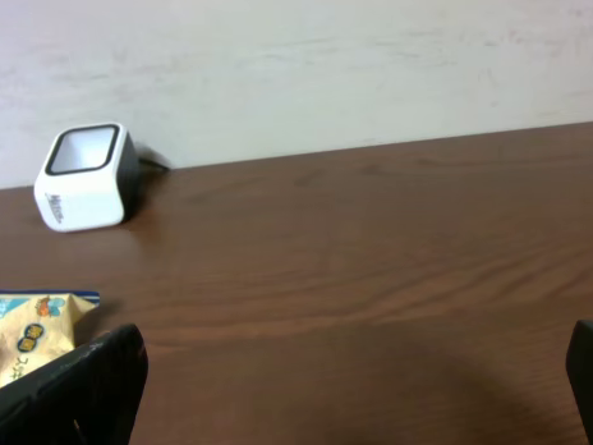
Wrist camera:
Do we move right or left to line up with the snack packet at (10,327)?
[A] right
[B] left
B
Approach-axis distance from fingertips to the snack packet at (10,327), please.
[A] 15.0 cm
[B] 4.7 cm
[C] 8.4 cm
A
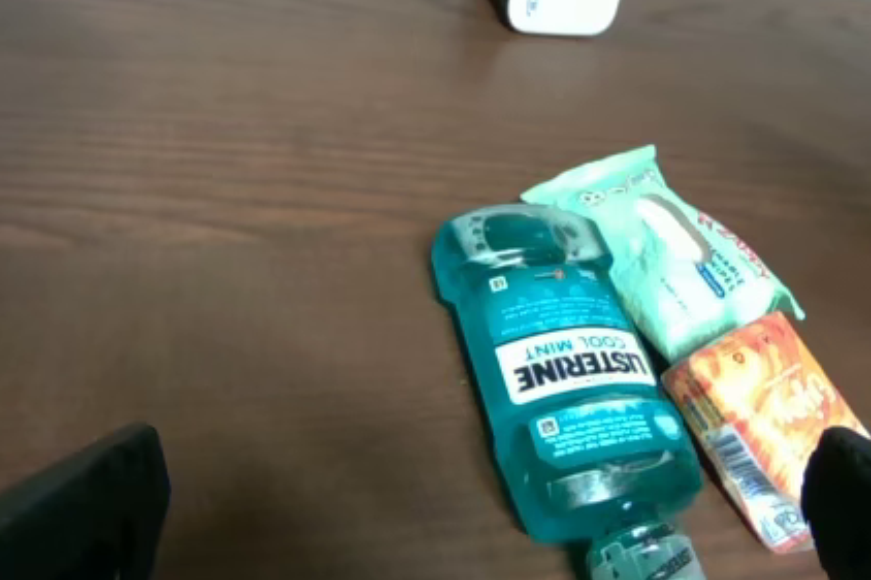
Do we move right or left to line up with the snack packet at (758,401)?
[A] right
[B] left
A
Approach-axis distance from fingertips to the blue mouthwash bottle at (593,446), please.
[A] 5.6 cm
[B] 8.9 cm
B
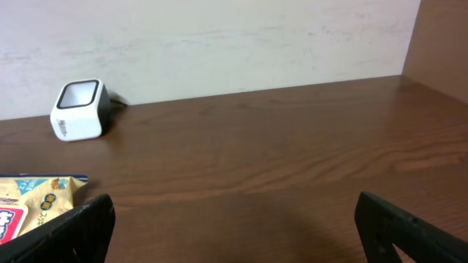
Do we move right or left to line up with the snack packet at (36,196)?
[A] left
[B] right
A
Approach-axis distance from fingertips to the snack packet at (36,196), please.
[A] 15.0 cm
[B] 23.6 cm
A
